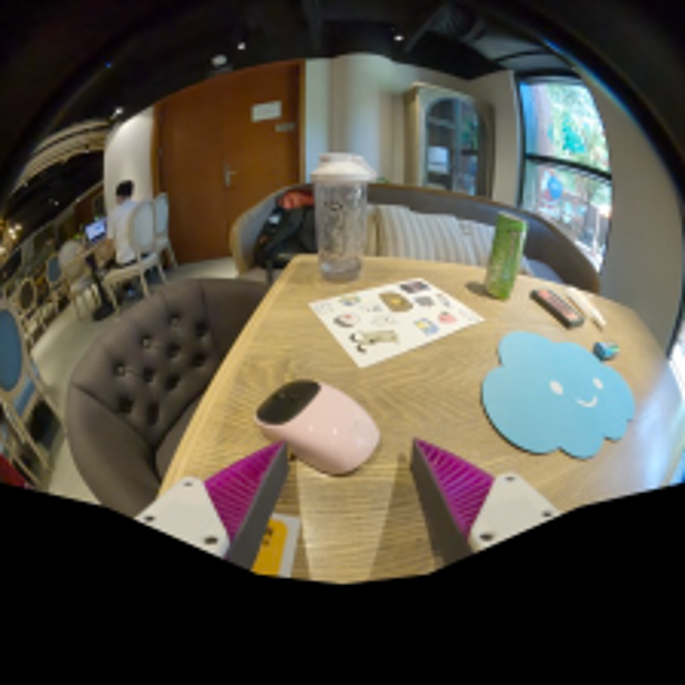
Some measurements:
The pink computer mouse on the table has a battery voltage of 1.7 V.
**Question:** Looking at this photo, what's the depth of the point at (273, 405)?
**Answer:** 21.5 cm

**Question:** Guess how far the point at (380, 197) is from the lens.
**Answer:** 132.3 cm

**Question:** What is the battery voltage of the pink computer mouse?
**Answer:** 1.7 V

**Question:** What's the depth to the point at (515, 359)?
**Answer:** 28.3 cm

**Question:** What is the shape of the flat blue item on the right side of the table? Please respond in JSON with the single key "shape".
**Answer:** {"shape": "cloud"}

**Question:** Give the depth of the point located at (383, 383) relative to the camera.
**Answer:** 26.2 cm

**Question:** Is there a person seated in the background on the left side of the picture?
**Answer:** Yes, there is.

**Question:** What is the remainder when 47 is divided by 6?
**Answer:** The remainder when 47 is divided by 6 is 5.

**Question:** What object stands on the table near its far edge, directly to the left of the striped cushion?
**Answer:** A clear tumbler with a lid

